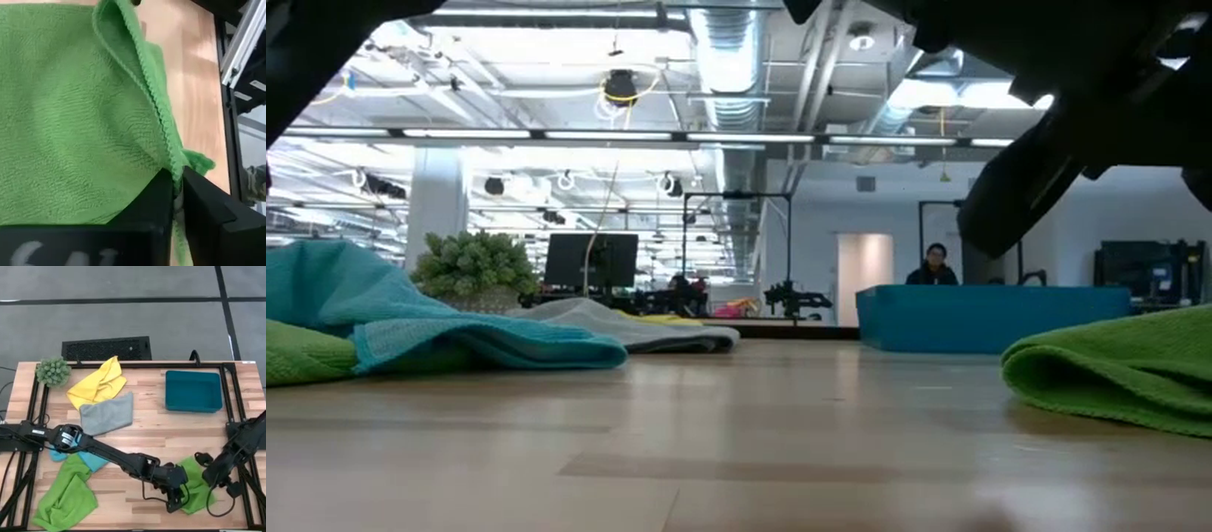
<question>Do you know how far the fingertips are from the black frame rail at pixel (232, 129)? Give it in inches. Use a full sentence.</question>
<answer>Right now, the black frame rail at pixel (232, 129) is 6.5 in from the gripper tips.</answer>
